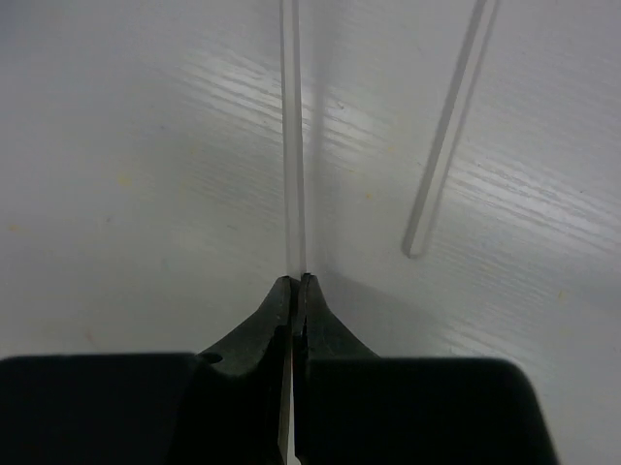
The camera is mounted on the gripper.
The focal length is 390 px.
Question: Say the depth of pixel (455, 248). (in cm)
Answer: approximately 15.9cm

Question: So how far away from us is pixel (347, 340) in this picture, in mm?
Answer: approximately 85mm

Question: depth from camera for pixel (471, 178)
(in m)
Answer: approximately 0.155m

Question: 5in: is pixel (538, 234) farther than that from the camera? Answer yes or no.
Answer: yes

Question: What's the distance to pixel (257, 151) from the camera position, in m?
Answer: approximately 0.166m

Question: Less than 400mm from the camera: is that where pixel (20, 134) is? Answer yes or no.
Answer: yes

